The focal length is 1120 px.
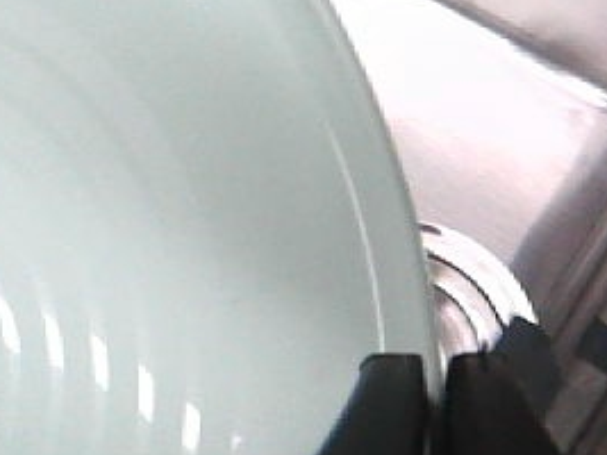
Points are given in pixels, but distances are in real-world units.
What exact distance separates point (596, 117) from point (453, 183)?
70 millimetres

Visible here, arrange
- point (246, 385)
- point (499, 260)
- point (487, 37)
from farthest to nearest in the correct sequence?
point (487, 37) → point (499, 260) → point (246, 385)

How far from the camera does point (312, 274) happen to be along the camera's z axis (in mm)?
147

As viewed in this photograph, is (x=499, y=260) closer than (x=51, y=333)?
No

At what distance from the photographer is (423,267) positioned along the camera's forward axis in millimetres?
126

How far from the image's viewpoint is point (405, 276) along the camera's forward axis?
0.13m

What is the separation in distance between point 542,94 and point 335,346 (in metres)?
0.38

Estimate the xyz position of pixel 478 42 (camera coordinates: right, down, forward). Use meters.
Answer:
(0.082, -0.087, 0.521)

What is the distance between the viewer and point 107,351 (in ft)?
0.52

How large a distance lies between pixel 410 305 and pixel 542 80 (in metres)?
0.39

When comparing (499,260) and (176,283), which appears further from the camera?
(499,260)

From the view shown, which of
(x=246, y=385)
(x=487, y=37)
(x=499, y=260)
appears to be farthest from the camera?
(x=487, y=37)

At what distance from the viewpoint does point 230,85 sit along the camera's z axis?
0.489 feet

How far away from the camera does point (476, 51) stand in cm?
52.2

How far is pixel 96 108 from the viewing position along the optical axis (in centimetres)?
15.9

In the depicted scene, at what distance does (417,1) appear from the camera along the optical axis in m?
0.54

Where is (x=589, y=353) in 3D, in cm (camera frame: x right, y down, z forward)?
(8.1, 3.6, 31.8)

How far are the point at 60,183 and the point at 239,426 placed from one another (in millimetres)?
42

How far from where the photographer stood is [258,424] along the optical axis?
15.0 centimetres

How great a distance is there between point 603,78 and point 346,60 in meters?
0.38

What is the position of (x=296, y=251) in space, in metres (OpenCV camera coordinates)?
(-0.001, 0.003, 0.148)

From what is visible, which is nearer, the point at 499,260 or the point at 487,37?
the point at 499,260

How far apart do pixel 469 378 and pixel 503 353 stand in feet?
0.60
